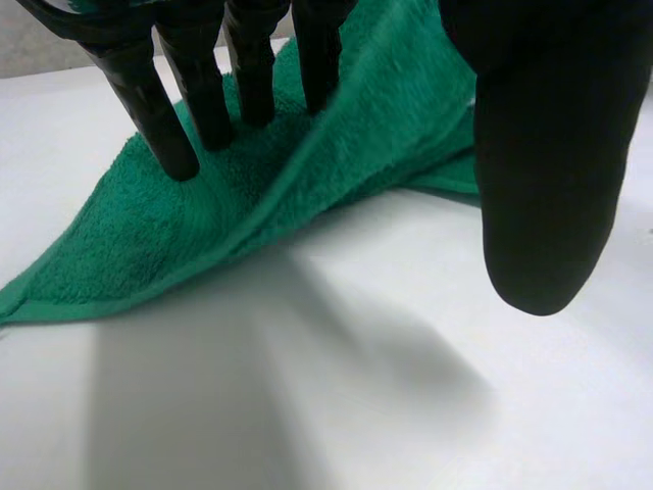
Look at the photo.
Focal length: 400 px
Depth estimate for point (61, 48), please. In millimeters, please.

578

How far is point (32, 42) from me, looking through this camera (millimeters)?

560

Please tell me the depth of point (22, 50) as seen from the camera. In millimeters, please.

559

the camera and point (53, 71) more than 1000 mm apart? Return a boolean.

false

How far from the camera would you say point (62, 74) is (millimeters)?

550

